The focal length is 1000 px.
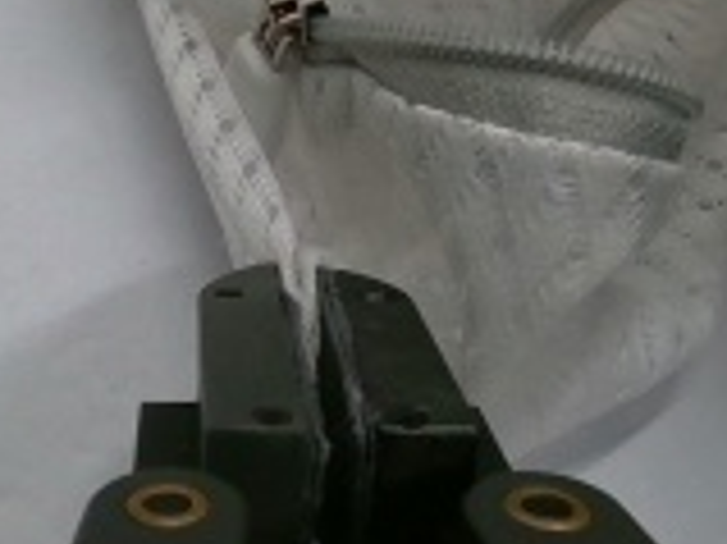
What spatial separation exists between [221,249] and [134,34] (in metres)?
0.037

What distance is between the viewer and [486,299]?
0.132 meters

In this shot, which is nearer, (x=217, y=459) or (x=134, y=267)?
(x=217, y=459)

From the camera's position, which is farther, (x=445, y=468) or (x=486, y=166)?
(x=486, y=166)

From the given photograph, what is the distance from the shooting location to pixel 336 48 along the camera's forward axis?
5.28 inches

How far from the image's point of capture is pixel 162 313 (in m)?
0.115

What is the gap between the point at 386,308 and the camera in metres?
0.099

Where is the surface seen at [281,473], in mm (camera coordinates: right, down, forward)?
(-7, 16, 79)

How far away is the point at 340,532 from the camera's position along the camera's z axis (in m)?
0.084

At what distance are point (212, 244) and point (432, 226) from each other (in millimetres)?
33

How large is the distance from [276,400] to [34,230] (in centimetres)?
4.9

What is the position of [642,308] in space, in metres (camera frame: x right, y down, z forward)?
(0.034, 0.005, 0.133)

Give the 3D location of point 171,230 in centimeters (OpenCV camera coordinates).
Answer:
(-2.2, -0.5, 11.4)

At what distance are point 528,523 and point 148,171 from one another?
0.220 feet

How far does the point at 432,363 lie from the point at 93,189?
0.055 meters

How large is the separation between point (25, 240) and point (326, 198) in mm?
40

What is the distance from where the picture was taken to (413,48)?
13.1cm

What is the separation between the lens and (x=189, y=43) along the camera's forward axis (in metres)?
0.124

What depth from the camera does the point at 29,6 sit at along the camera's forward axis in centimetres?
13.4

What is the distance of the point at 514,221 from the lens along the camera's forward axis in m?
0.131
